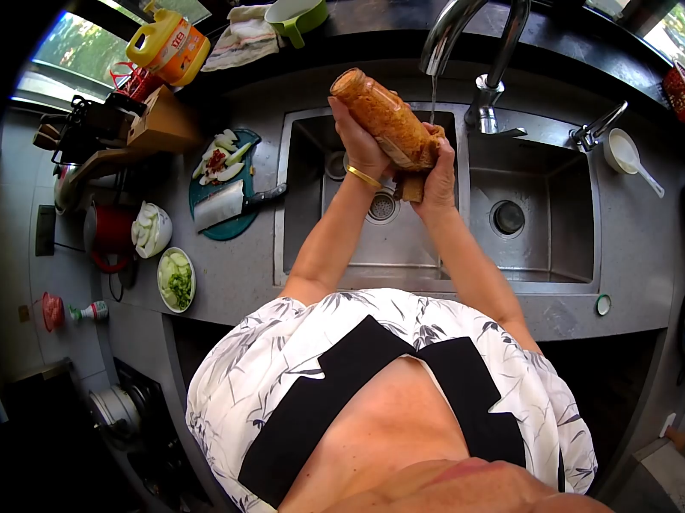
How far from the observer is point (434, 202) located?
34.2cm

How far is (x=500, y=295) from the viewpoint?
316 mm

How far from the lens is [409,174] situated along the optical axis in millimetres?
349

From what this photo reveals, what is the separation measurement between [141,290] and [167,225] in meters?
0.28

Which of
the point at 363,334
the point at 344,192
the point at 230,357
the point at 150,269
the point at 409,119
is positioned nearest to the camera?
the point at 230,357

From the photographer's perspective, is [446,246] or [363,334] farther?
[446,246]

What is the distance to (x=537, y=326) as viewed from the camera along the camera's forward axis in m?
0.43

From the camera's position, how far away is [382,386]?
7.49 inches

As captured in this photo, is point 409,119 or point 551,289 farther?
point 551,289

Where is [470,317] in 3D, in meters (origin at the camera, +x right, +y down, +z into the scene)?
(0.144, 0.068, 0.268)

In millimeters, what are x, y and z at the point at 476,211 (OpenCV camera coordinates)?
(367, -132, 663)

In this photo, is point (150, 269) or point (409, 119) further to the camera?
point (150, 269)

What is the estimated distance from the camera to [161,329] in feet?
2.28

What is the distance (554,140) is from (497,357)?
546 millimetres

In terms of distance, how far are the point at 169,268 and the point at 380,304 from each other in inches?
23.50

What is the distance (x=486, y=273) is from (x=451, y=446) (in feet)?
0.83

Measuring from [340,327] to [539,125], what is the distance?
0.61 m

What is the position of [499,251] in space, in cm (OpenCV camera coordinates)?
(43.9, -1.9, 65.6)

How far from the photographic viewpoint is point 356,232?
37.3 centimetres

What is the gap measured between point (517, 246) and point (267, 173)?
69.1 centimetres

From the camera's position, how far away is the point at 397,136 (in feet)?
0.96

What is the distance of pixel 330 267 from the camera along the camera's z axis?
0.38 metres

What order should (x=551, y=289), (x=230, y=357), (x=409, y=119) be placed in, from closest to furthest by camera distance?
(x=230, y=357), (x=409, y=119), (x=551, y=289)
